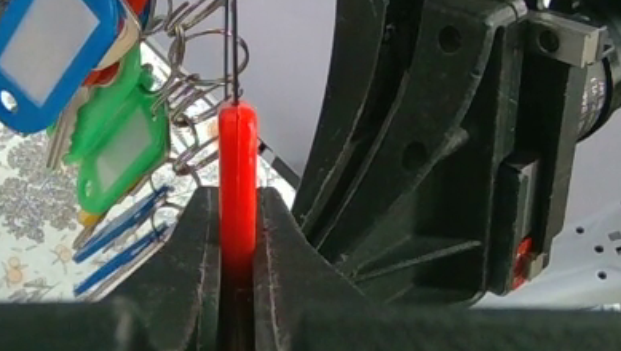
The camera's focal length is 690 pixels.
Input: distance camera the spot at pixel (313, 78)
Output: 81.0 cm
Input: Let me know the depth of the spot at pixel (372, 276).
Output: 20.9 cm
Input: How much distance separates the camera from the spot at pixel (382, 86)?
Output: 20.5 cm
Input: how about the spot at pixel (476, 295), is it farther than 10 cm from the camera
(yes/no)
Output: yes
Input: Give me the range from the camera to the spot at pixel (466, 161).
Output: 20.4 cm
Input: How far into the scene is the spot at pixel (390, 77), counting from the camera?
Output: 20.5 cm
Input: What's the depth of the spot at pixel (342, 31) in this frame?
Output: 20.7 cm
